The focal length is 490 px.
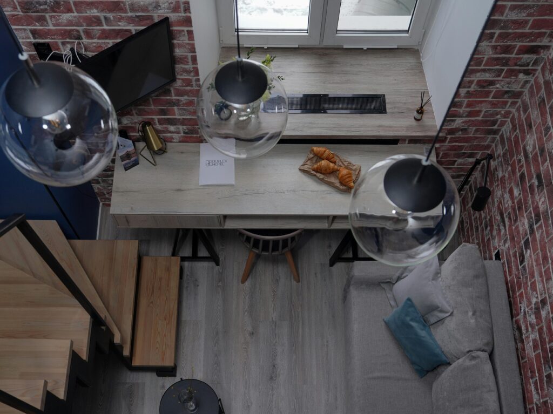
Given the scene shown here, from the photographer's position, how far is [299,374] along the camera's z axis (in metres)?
3.39

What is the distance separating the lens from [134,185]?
10.1 ft

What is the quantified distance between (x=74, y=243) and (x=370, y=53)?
2503 mm

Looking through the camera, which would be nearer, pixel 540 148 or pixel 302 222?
pixel 540 148

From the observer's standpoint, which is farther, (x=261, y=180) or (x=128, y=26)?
(x=261, y=180)

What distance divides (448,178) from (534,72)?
2033 millimetres

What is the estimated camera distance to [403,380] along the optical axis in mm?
2914

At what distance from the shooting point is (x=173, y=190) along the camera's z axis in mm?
3057

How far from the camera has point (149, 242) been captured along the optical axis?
3.83 m

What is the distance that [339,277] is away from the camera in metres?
3.72

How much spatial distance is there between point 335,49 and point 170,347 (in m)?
2.42

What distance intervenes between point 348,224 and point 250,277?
0.97m

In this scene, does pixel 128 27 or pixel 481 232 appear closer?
pixel 128 27

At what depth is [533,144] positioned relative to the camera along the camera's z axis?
2.71 meters

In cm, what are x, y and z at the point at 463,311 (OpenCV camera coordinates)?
(107, 60, 279)

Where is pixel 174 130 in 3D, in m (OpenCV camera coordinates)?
(-0.67, -0.50, 3.20)

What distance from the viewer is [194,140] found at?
128 inches

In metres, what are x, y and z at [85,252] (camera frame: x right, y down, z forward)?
(-1.28, 0.30, 3.26)

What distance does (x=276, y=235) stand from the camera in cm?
322

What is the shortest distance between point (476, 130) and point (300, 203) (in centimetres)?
124

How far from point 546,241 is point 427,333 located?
2.69ft
